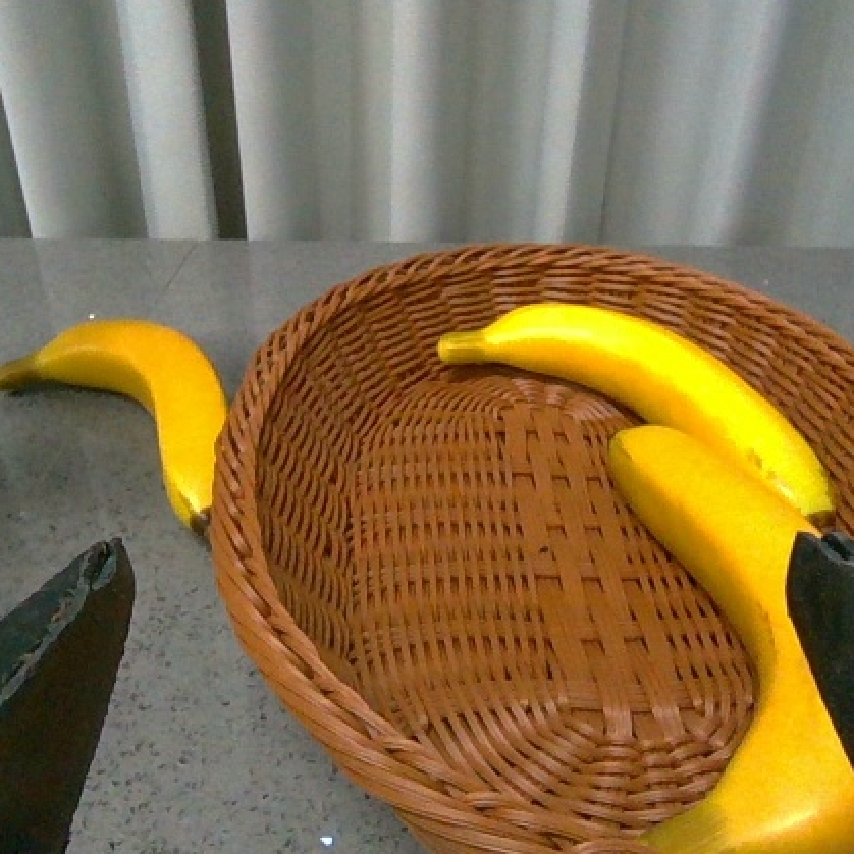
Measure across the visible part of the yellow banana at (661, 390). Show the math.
Physical span ≈ 15.8 cm
Edge pixels: (497, 320), (813, 455)
Apparent span = √((813 − 497)² + (455 − 320)²) = 344 px
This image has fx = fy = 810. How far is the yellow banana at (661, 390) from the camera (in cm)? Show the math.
Distance from the camera = focal length × physical span ÷ apparent span = 810 × 15.8 ÷ 344 = 37.2 cm
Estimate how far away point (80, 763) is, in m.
0.09
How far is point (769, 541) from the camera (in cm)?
26.3
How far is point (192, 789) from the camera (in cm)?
24.3
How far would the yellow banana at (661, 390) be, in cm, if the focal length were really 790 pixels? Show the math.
Distance from the camera = focal length × physical span ÷ apparent span = 790 × 15.8 ÷ 344 = 36.3 cm
